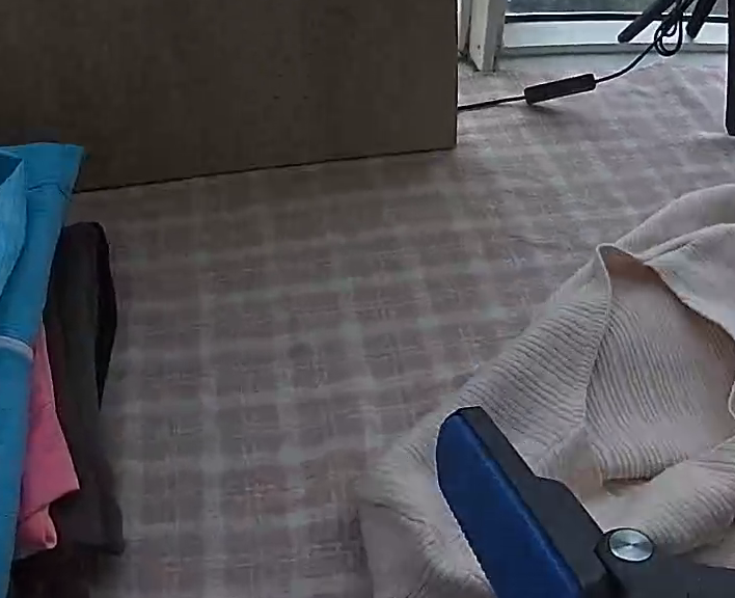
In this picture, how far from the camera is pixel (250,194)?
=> 47.4 centimetres.
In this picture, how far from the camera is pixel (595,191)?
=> 49.1 centimetres.
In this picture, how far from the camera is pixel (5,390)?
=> 23.7 centimetres.
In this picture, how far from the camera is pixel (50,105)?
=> 41.4 centimetres.
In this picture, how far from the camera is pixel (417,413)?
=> 37.0 centimetres.
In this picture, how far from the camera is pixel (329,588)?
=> 30.6 centimetres.
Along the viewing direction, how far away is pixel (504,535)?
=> 9.7 centimetres.
